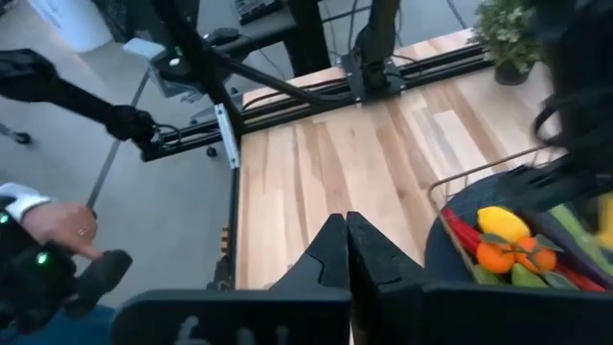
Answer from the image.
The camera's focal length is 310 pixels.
What depth would a depth sensor at the camera report for the spot at (26, 29)? Measure in m. Roughly is fine. Leave out the unit. Answer: 4.90
What's the depth to the spot at (294, 148)? Measure in m. Roughly is fine. Leave out the unit. Answer: 0.74
Distance of the spot at (120, 183) from the lens? Measure in m. Roughly is fine. Leave out the unit. Answer: 2.46
Can you tell how far the spot at (226, 247) is from the camera? Measure in m. Roughly is fine. Leave out the unit. Answer: 0.62
Can you tell how far the spot at (509, 133) is from the camera? Measure in m. Roughly is fine. Leave out the unit. Answer: 0.60
Give me the range from the camera to the spot at (524, 281). Measure in m. Roughly is fine. Leave out the unit. Answer: 0.38
